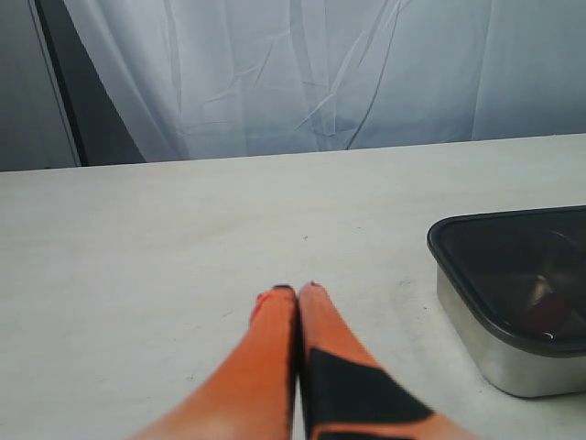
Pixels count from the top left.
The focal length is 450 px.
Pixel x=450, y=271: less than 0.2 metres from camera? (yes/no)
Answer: No
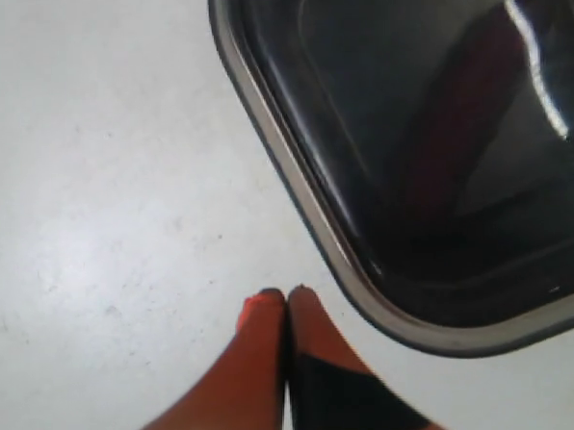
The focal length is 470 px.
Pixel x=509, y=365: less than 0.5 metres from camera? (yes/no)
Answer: Yes
